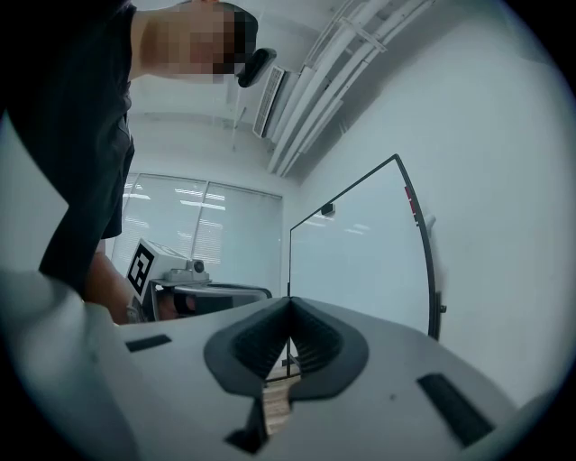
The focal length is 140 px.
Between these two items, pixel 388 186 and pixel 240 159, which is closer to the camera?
pixel 388 186

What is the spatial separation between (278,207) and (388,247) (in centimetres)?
165.3

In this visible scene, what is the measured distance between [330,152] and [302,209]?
88.8cm

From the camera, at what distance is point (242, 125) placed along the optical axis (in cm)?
204.8

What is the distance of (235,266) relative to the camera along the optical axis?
1561mm

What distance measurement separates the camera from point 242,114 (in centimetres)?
156.7

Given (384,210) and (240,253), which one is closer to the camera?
(384,210)

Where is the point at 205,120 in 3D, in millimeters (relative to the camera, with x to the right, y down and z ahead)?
(-1496, -1976, 1827)

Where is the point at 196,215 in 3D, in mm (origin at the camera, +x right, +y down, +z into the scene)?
(-1151, -191, 1517)

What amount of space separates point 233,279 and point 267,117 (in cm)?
198.1

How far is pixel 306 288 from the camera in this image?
1.050 metres

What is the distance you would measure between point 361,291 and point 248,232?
4.805ft

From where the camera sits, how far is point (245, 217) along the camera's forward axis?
69.41 inches

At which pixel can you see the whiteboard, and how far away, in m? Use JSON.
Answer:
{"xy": [361, 253], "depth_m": 0.626}

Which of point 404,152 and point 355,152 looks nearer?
point 404,152

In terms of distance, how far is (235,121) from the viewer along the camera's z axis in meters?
1.530

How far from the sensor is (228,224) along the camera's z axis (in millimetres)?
1654

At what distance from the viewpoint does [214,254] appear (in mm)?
1501
